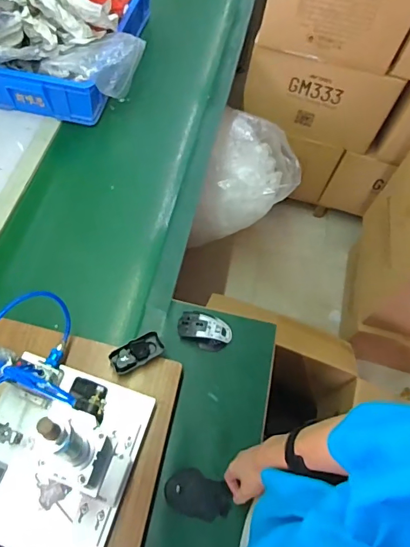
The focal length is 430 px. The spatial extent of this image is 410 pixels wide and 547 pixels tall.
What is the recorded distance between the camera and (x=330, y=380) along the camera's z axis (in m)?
1.322

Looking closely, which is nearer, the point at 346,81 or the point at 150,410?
the point at 150,410

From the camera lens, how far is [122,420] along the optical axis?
78.4 cm

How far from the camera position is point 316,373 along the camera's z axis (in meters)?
1.332

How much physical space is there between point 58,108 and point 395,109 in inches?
45.14

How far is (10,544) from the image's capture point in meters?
0.688

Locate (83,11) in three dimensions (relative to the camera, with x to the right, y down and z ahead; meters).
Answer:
(-0.332, -0.717, 1.138)

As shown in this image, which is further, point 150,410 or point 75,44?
point 75,44

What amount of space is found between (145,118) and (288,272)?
995mm

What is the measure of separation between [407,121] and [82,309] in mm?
1317

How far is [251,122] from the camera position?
1.473 meters

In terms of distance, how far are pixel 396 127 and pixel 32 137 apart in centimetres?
126.5

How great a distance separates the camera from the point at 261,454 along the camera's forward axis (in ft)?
2.272

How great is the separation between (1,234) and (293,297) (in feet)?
4.448

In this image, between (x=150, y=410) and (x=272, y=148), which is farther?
(x=272, y=148)

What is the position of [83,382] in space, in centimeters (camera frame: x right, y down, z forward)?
(-22.8, 20.4, 79.4)

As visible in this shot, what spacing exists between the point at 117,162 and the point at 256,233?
95.3 centimetres

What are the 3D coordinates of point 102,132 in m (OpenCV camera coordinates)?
(-0.302, -0.416, 1.236)

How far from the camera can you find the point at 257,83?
158.1cm

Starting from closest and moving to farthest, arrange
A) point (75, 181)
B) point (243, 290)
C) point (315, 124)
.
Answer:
point (75, 181), point (315, 124), point (243, 290)

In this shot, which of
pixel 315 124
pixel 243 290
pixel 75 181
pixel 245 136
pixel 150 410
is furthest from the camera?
pixel 243 290

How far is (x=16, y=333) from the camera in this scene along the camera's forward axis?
2.867 feet

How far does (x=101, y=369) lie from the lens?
86.5 cm
